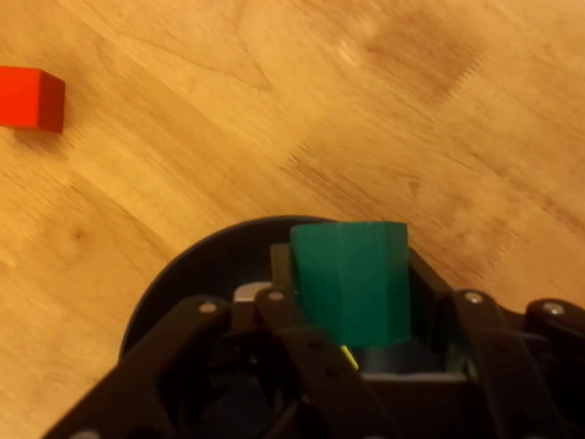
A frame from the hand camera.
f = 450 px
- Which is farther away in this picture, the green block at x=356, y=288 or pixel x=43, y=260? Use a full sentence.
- Of the pair the green block at x=356, y=288 and pixel x=43, y=260, the one farther out is pixel x=43, y=260.
